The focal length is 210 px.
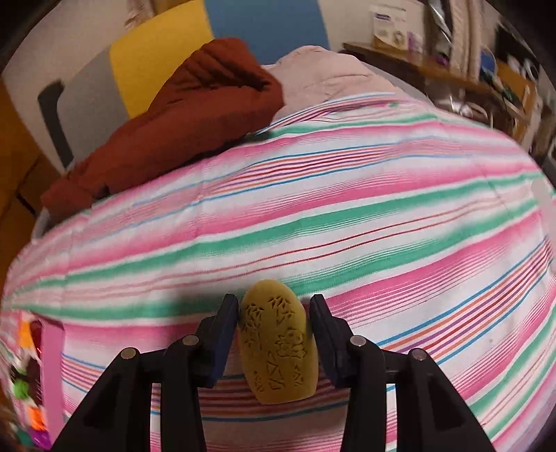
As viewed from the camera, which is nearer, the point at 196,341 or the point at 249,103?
the point at 196,341

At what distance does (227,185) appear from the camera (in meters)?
0.194

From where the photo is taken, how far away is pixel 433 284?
0.118 m

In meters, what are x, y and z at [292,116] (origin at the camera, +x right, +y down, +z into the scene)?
(0.024, -0.164, 0.246)

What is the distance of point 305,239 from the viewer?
6.05 inches

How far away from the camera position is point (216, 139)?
7.99 inches

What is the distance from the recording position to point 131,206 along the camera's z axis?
214 millimetres

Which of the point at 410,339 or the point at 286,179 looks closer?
the point at 410,339

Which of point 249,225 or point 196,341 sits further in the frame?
point 249,225

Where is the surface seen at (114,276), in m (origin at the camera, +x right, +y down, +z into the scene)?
(-0.157, 0.034, 0.165)

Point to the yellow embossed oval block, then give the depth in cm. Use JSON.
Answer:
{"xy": [276, 344], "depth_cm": 10.0}

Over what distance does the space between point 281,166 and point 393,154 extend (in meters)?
0.120

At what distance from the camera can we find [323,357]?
8.1 cm

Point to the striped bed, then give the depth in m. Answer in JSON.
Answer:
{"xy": [347, 208], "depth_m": 0.161}

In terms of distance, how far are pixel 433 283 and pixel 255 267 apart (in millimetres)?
130

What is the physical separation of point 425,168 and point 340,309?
0.170 meters

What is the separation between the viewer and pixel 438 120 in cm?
20.6

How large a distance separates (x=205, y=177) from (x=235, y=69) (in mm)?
158

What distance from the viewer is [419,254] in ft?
0.431
